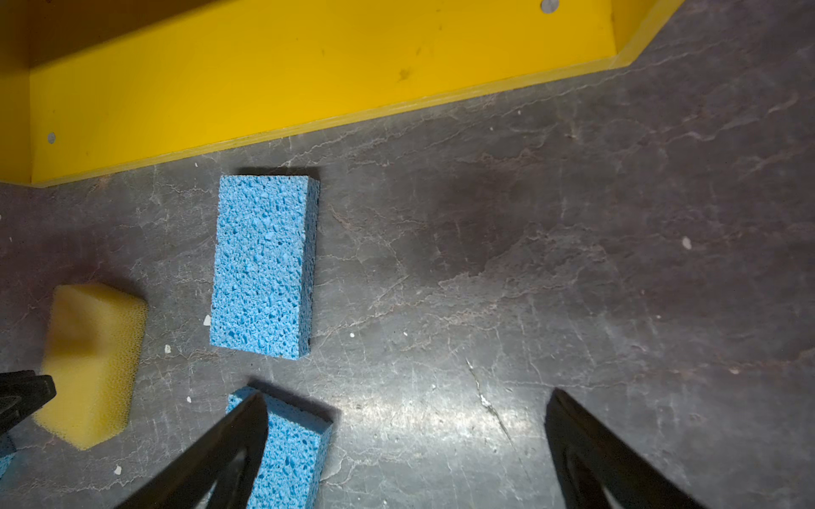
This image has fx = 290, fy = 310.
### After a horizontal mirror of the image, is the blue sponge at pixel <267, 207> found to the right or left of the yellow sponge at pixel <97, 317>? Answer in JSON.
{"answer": "left"}

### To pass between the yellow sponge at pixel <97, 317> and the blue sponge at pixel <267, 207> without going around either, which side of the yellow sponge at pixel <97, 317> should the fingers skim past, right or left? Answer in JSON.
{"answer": "right"}

